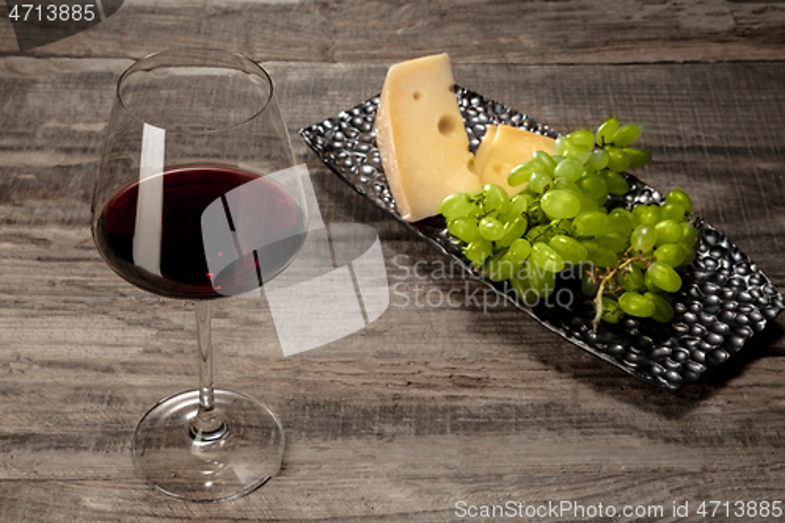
- the glass base located at 211,453 distance from viewpoint: 27.7in
- est. distance the wine glass located at 200,244 to the wine glass rim located at 197,49: 4.2in
- closest between the wine glass rim located at 197,49 and the cheese with holes located at 423,137: the wine glass rim
